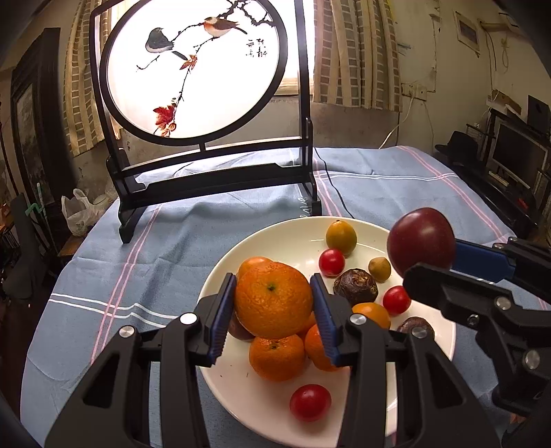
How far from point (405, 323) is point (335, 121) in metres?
1.01

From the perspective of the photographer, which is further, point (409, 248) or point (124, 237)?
point (124, 237)

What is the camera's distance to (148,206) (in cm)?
39.6

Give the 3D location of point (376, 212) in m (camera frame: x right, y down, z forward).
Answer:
(0.177, -0.025, 0.330)

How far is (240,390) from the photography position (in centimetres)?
13.2

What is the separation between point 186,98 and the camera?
0.855ft

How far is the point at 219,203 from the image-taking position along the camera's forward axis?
1.238 ft

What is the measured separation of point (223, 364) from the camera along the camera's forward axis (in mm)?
151

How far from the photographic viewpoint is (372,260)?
0.720 ft

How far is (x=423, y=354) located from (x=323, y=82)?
93.8cm

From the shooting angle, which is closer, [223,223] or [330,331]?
[330,331]

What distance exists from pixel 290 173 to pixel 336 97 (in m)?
0.63

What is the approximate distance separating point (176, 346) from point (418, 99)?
4.434 feet

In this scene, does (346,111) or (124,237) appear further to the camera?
(346,111)

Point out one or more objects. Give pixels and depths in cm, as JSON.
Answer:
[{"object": "orange", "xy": [273, 299], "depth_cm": 9.9}]

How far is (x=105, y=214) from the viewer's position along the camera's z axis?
374 mm

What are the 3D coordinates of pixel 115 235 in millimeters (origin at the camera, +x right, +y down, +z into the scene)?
(-301, 16, 325)

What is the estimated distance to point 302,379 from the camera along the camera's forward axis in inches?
5.71
